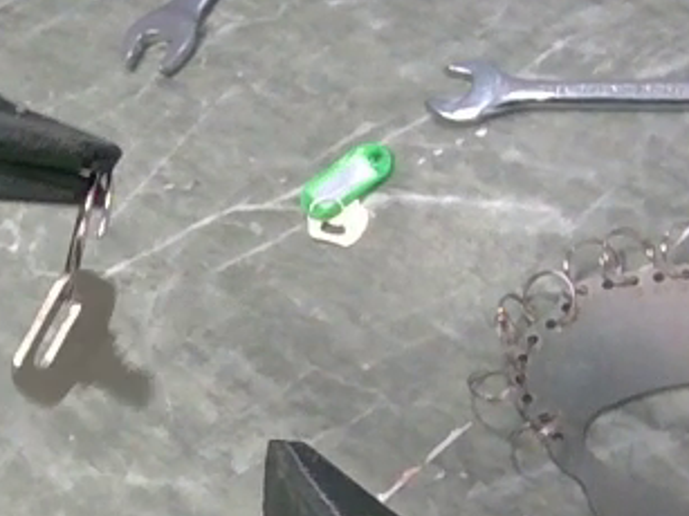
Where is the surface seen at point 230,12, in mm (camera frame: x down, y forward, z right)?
(-139, 566, -67)

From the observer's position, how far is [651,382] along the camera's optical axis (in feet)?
1.34

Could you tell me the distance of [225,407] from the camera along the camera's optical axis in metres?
0.44

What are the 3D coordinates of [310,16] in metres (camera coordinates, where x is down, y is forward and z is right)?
(-0.130, 0.550, -0.021)

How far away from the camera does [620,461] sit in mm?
397

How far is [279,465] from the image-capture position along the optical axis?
138mm

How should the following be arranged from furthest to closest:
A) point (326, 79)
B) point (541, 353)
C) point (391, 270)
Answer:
point (326, 79) > point (391, 270) > point (541, 353)

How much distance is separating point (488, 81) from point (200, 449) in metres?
0.22

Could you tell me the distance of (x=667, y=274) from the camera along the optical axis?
1.413 feet

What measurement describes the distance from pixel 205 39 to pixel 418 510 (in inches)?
11.68

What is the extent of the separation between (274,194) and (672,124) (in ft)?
0.58

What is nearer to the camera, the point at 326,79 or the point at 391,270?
the point at 391,270

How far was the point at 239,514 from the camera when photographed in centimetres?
41.5

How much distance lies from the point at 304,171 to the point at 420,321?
0.10m

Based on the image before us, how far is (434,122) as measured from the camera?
19.52 inches

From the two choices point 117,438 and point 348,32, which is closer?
point 117,438

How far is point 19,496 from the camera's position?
0.44 meters

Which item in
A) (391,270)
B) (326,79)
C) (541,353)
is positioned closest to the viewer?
(541,353)

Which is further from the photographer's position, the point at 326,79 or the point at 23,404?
the point at 326,79

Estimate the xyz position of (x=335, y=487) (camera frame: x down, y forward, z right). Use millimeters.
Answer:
(28, 119, -1)

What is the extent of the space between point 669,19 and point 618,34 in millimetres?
22

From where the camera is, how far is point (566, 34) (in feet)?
1.65

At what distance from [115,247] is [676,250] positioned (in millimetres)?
260
